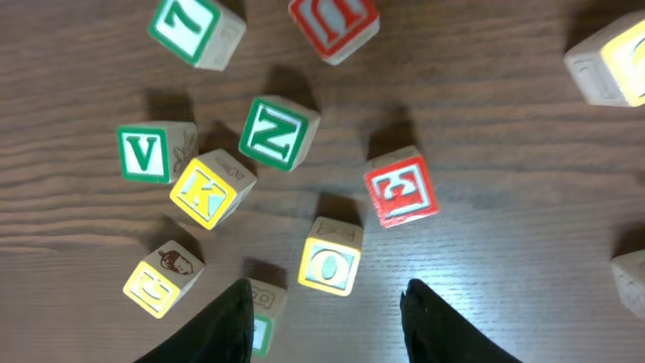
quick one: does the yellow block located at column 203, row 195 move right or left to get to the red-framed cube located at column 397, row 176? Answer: Right.
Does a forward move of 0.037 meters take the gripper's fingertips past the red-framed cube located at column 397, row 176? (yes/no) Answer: No.
